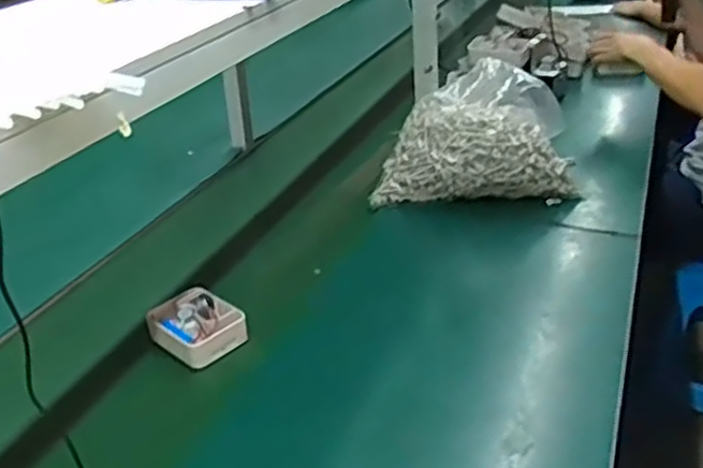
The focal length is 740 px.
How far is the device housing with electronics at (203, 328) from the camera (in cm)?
107.0
